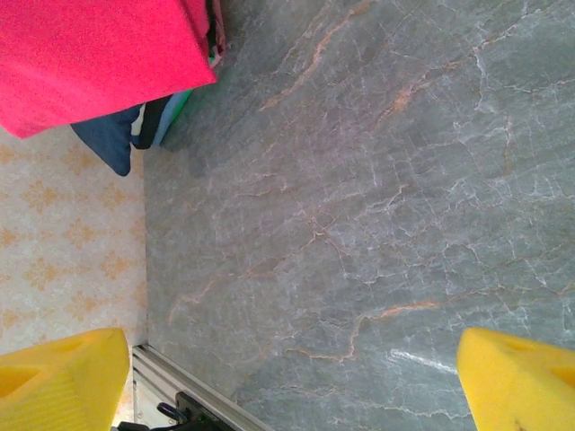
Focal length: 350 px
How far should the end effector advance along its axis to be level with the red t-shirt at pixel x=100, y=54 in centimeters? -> The red t-shirt at pixel x=100, y=54: 23.9 centimeters.
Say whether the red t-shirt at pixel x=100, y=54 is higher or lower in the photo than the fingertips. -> In the photo, the red t-shirt at pixel x=100, y=54 appears higher than the fingertips.
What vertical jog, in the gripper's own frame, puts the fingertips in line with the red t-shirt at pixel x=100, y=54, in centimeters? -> It's 6.5 centimeters up in the gripper's frame.
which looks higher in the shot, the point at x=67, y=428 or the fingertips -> In the shot, the fingertips appear higher than the point at x=67, y=428.
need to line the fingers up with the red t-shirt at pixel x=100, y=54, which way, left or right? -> The answer is left.
